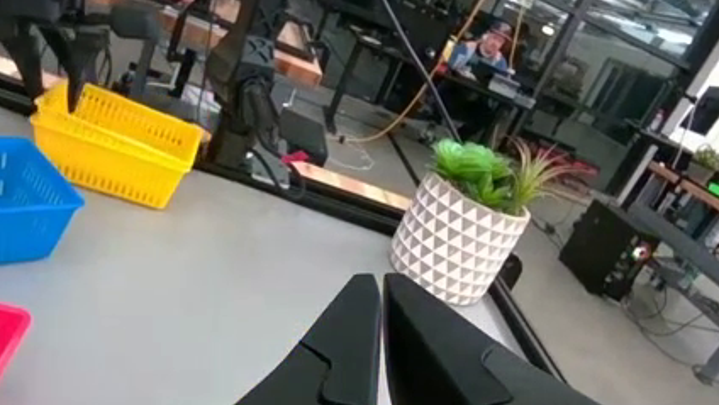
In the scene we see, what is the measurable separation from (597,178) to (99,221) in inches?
194.05

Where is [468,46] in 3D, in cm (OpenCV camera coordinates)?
(88.2, -126.1, 452.1)

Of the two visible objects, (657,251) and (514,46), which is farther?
(514,46)

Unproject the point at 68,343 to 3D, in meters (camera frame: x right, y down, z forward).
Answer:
(-0.194, 0.094, 0.359)

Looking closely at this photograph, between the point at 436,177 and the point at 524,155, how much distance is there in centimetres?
10.5

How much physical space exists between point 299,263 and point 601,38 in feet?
15.21

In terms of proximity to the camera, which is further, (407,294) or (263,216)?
(263,216)

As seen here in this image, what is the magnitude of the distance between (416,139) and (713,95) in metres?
2.14

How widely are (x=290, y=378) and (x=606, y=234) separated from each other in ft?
12.12

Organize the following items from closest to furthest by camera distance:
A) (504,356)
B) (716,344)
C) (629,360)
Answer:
(504,356), (629,360), (716,344)

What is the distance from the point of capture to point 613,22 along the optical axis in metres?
4.49

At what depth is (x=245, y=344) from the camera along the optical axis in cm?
43.2

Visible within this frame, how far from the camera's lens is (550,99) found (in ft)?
15.26

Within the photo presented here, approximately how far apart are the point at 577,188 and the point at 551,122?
627mm

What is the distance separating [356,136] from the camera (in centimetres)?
412.7

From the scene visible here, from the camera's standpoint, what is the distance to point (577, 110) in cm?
468.0

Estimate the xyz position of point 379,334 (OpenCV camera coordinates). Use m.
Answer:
(0.003, 0.020, 0.083)

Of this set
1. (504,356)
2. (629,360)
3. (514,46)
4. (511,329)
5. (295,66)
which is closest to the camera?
(504,356)

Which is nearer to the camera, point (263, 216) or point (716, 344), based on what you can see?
point (263, 216)

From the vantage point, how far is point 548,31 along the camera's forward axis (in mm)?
4503

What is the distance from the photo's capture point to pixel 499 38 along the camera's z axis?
4510 mm

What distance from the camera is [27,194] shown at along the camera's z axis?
450 millimetres

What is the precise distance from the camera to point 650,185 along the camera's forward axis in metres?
3.72
